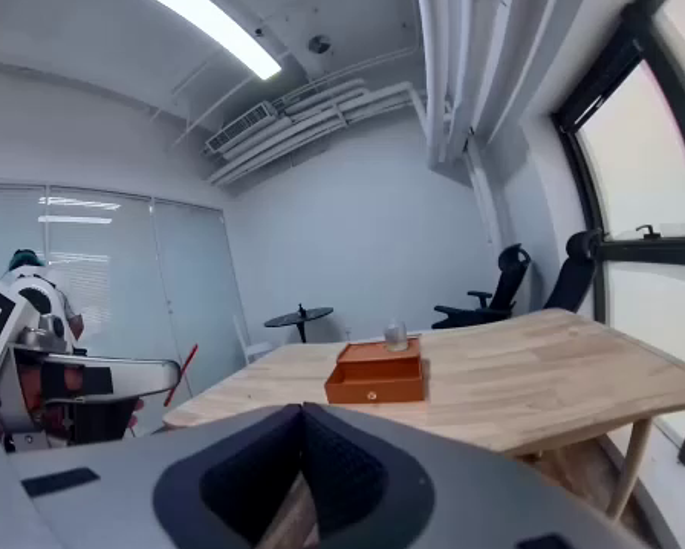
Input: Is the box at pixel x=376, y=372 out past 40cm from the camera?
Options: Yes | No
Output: Yes
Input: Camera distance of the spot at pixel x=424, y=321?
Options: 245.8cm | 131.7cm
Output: 245.8cm
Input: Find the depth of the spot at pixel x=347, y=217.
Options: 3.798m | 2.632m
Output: 2.632m
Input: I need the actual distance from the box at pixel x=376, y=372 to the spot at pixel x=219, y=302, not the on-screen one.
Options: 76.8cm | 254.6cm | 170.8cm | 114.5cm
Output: 254.6cm
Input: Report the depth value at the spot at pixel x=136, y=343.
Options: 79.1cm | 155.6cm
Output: 155.6cm
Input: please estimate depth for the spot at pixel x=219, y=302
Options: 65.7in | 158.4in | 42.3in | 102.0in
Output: 102.0in
